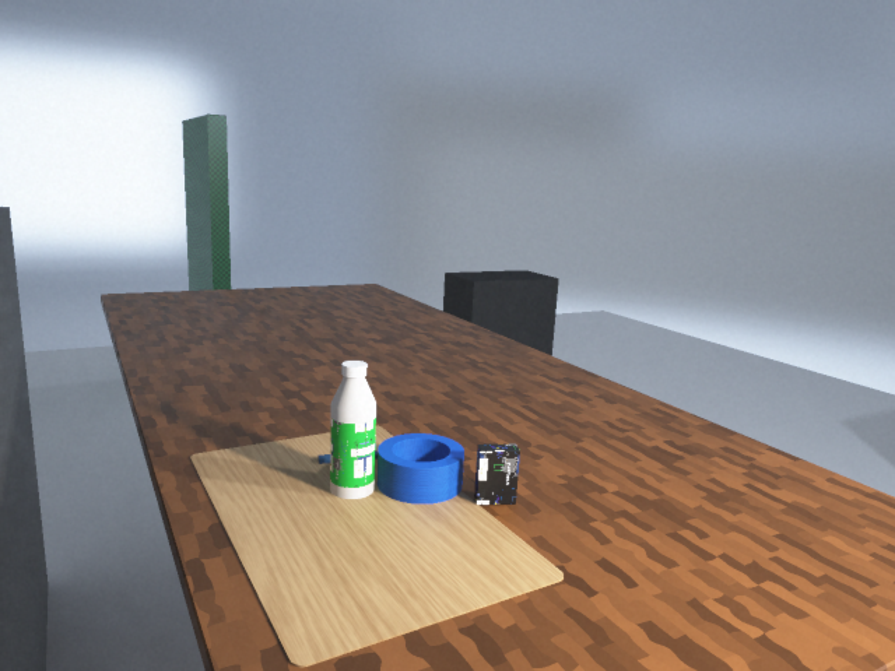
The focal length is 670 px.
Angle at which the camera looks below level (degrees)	14°
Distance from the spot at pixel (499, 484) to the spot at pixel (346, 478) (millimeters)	190 mm
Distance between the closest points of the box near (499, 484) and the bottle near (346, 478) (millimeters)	128 mm
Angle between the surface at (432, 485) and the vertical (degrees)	0°
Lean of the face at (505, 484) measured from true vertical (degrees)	0°
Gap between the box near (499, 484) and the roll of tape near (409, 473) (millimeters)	21 mm
